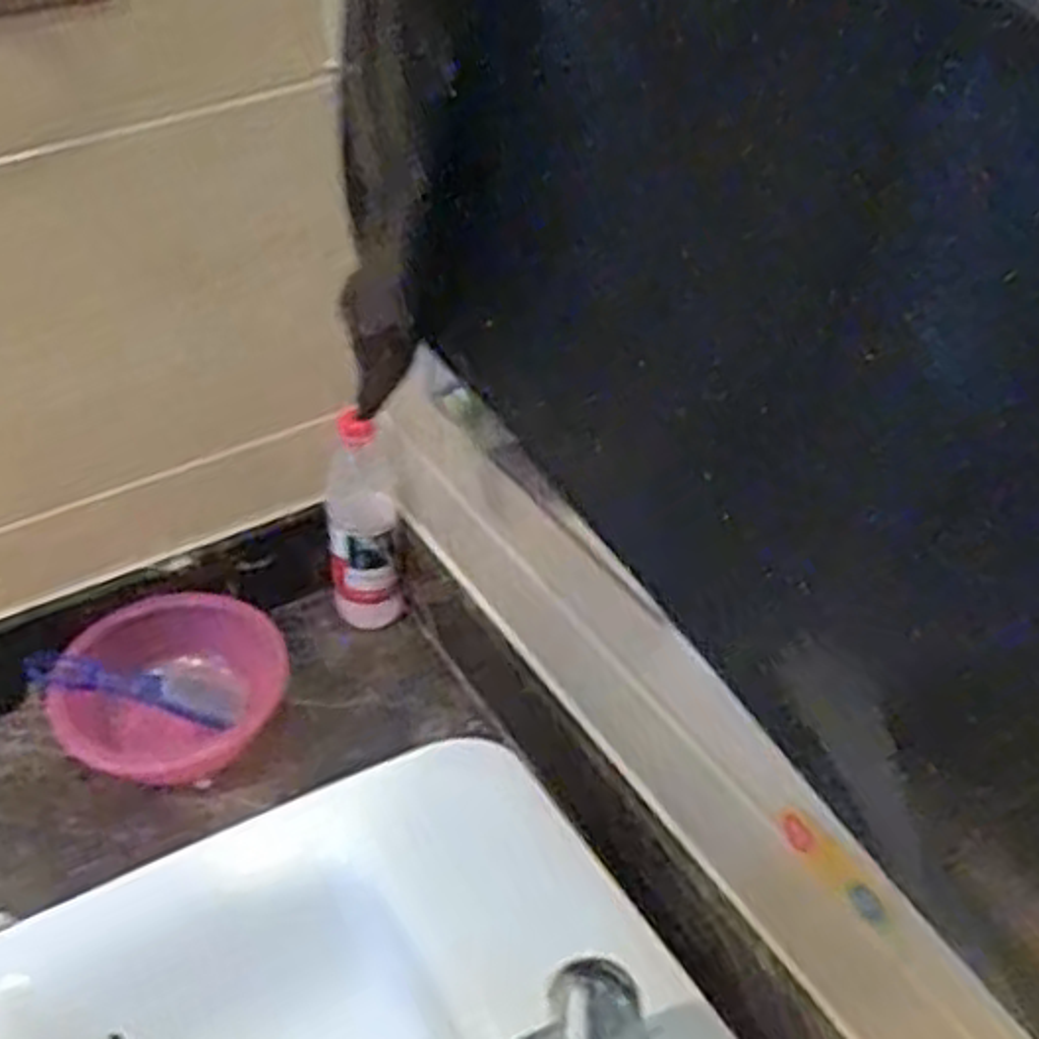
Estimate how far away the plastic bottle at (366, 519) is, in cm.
103.1
